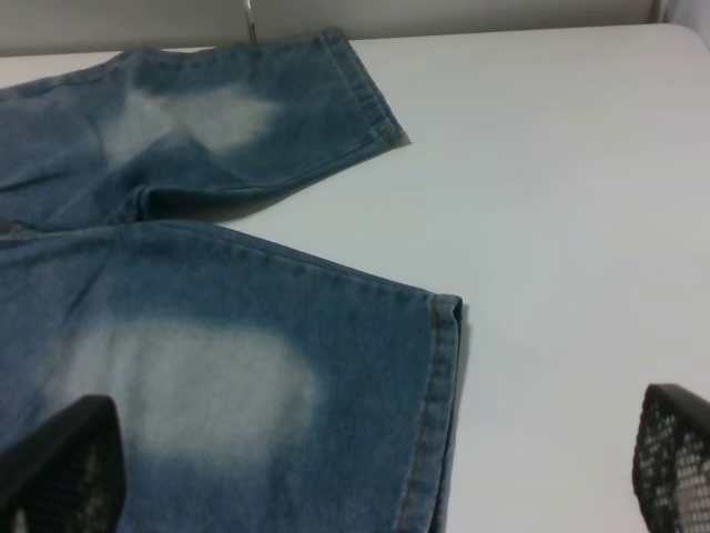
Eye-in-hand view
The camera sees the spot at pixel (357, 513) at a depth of 0.37 meters.
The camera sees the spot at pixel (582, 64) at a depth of 0.63 meters.
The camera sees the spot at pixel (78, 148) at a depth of 0.57 meters.
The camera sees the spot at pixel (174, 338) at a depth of 0.45 meters.
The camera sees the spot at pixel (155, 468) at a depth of 0.40 meters.
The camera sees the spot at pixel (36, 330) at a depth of 0.46 meters.
